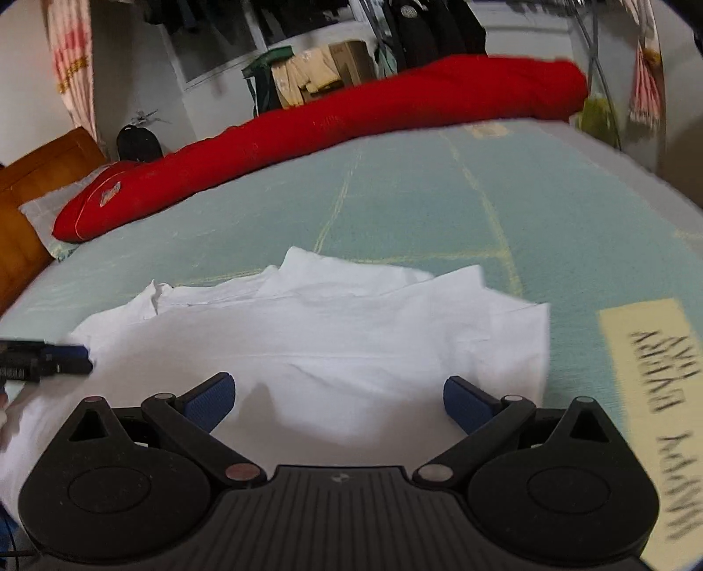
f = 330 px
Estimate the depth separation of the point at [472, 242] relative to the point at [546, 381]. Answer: 4.2 in
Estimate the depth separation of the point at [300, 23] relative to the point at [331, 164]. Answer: 47.3 in
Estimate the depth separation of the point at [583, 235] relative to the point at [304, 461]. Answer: 3.1 in
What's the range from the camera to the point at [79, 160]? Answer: 46.7 in
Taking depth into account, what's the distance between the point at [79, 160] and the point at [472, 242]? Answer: 75.0 in
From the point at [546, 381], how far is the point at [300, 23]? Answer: 104.0 in
